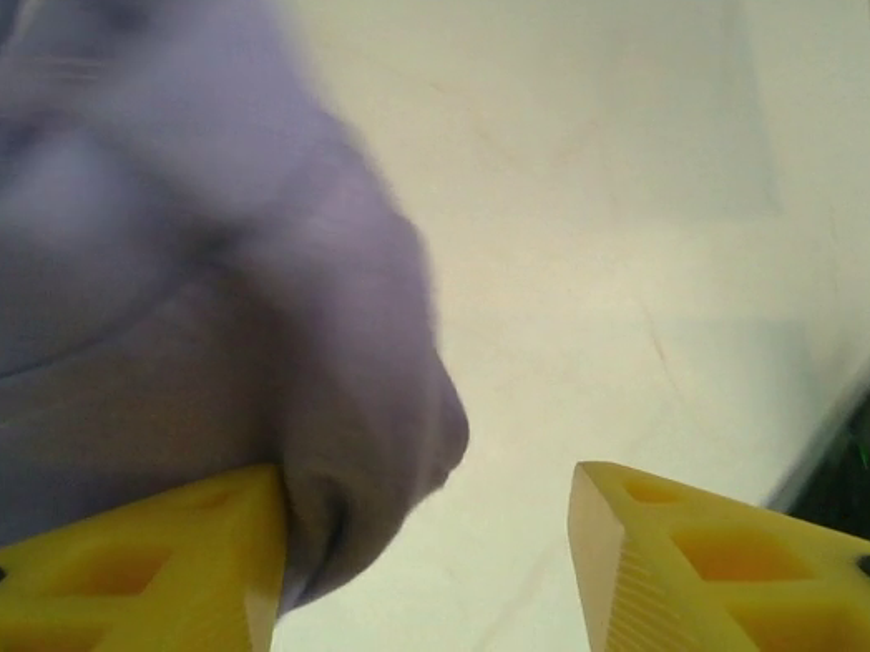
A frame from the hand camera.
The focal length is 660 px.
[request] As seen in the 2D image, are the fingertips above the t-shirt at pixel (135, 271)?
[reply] no
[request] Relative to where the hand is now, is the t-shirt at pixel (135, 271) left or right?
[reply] left
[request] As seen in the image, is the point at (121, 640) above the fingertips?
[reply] no
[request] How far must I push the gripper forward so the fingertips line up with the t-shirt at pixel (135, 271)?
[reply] 1.3 cm
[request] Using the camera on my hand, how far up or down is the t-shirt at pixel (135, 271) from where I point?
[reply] 3.0 cm up
